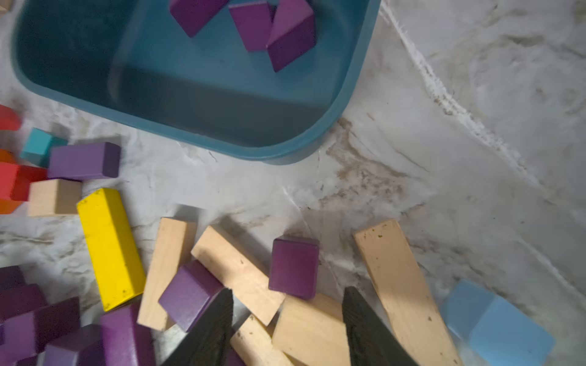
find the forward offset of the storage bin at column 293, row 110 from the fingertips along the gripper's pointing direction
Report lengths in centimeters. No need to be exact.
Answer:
Around 11 centimetres
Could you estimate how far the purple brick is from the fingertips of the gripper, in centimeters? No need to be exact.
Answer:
Around 3 centimetres
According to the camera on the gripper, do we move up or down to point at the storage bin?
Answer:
Up
